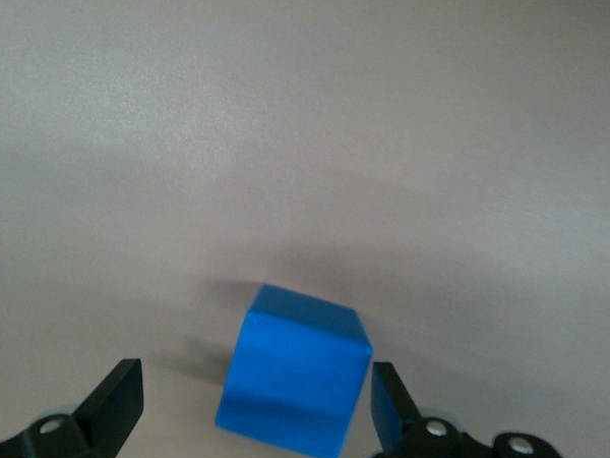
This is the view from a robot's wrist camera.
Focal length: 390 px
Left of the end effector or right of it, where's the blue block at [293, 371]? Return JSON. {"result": "right"}
